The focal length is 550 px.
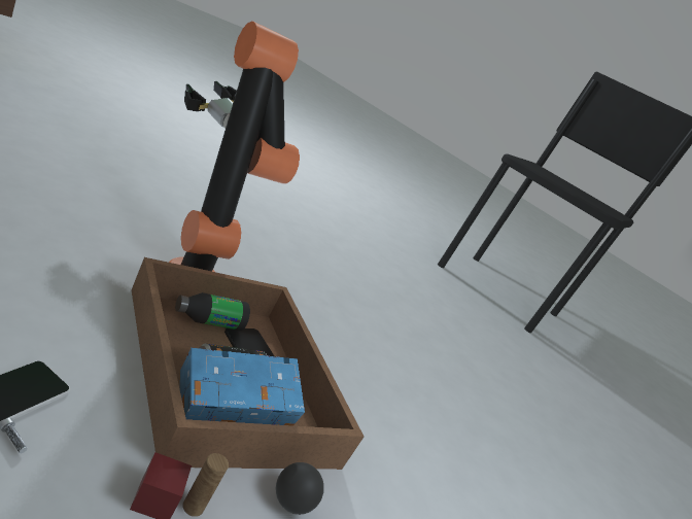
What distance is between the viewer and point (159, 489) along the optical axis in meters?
0.635

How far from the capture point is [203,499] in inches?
26.35

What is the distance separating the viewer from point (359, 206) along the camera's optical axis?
7.344 feet

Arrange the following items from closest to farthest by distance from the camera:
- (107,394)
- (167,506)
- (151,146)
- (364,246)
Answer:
(167,506), (107,394), (151,146), (364,246)

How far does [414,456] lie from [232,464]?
0.373 meters

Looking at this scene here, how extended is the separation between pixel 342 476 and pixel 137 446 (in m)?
0.321

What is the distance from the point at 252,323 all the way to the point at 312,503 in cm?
44.8

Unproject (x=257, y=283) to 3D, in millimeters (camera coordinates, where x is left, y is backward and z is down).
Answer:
(178, -1111, 49)

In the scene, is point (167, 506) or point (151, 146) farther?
point (151, 146)

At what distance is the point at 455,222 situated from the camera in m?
2.820

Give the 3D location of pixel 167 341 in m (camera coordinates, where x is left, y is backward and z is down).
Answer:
(0.268, -0.821, 0.123)

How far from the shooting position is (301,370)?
40.10 inches

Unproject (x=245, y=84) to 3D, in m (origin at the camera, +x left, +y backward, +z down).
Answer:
(0.184, -1.008, -0.320)

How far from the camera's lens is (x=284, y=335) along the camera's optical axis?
1095 mm

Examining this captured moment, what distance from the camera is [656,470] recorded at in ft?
4.773

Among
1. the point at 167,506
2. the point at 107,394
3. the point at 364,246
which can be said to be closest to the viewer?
the point at 167,506

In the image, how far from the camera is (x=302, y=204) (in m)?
1.914

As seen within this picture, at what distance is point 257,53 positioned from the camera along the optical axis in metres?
0.976

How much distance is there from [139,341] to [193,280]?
0.176m

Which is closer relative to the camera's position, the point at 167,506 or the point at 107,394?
the point at 167,506

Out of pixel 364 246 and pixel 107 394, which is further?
pixel 364 246

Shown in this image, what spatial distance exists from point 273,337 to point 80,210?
502 millimetres

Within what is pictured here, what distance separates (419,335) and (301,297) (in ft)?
1.144
